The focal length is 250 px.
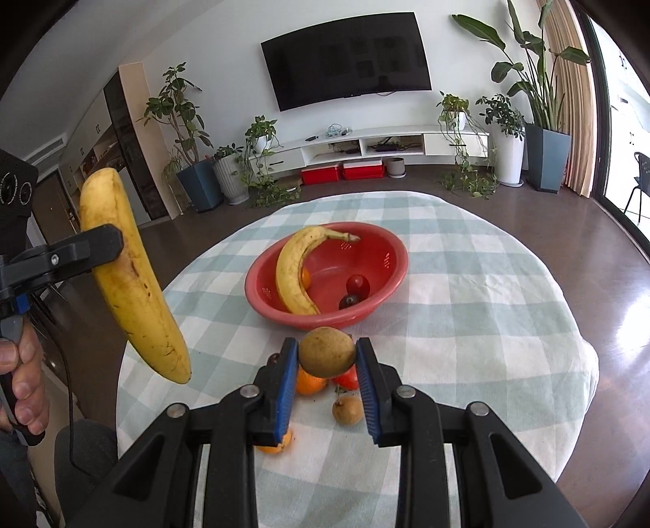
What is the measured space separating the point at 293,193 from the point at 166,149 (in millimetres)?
1859

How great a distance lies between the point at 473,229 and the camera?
0.37m

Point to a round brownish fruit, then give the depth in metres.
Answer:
[327,351], 0.107 metres

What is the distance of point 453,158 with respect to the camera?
5.862 ft

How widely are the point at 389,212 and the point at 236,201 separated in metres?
2.12

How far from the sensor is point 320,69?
1.50 m

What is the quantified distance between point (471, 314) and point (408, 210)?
277mm

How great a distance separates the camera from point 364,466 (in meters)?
0.16

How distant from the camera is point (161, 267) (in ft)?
5.54

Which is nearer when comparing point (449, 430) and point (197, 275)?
point (449, 430)

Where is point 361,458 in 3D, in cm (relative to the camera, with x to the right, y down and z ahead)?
(2.9, 14.4, 16.4)

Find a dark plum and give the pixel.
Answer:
(348, 301)

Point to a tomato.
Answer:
(345, 378)

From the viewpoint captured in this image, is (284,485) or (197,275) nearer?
(284,485)

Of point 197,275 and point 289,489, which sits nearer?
point 289,489

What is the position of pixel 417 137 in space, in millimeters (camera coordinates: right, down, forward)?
(757, -1190, 1711)

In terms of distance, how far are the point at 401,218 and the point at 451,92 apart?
1911mm

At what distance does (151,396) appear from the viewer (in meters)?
0.24

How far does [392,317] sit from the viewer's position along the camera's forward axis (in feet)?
0.89

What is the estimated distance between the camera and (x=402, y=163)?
182.8 cm
